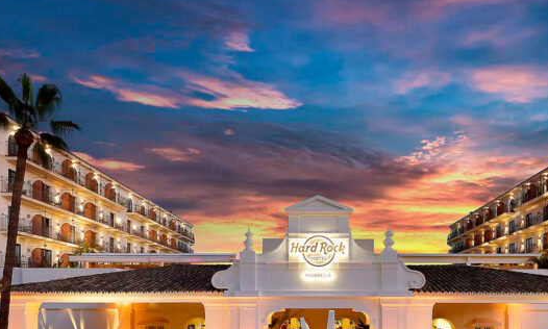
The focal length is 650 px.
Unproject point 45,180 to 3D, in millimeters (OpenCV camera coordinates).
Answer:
(-16351, 1162, 48454)

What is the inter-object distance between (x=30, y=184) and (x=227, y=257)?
2453 centimetres

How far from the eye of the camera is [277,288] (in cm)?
2171

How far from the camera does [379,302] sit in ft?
70.0

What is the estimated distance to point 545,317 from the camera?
1246 inches

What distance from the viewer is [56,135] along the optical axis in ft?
77.6

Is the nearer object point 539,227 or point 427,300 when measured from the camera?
point 427,300

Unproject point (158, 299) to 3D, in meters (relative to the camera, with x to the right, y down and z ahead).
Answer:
(-3.81, 4.51, 22.27)

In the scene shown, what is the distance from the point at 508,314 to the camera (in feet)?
96.3

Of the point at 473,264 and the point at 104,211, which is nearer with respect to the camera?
the point at 473,264

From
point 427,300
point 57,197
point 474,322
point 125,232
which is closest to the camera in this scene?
point 427,300

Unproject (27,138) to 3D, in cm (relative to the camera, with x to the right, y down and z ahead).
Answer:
(-827, -86, 2277)

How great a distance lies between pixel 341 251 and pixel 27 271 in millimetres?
21166

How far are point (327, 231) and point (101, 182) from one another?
41.4m

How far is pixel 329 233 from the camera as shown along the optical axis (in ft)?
71.4

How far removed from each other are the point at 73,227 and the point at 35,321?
30516mm

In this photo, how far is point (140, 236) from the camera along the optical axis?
67.0 meters

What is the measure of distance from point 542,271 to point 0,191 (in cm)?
3208

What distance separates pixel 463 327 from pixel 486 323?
107cm

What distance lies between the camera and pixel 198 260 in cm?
2827

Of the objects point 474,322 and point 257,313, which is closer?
point 257,313

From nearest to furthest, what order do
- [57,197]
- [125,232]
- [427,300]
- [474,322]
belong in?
[427,300], [474,322], [57,197], [125,232]

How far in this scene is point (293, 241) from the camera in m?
21.8
